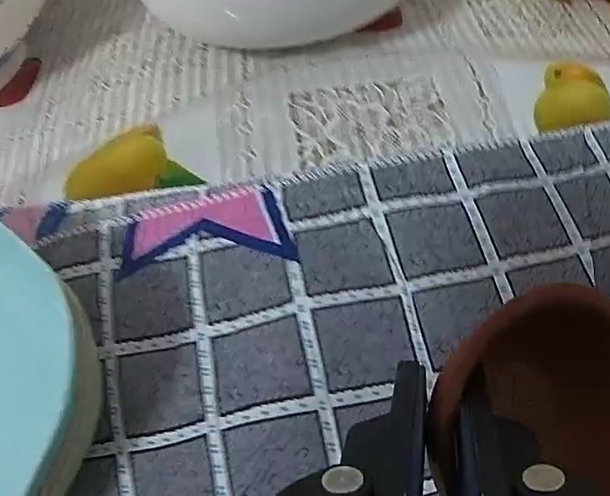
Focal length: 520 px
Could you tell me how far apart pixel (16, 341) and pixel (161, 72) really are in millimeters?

~181mm

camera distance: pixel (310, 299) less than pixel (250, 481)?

no

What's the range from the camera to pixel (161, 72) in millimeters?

About 292mm from the camera.

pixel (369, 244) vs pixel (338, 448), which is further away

My answer is pixel (369, 244).

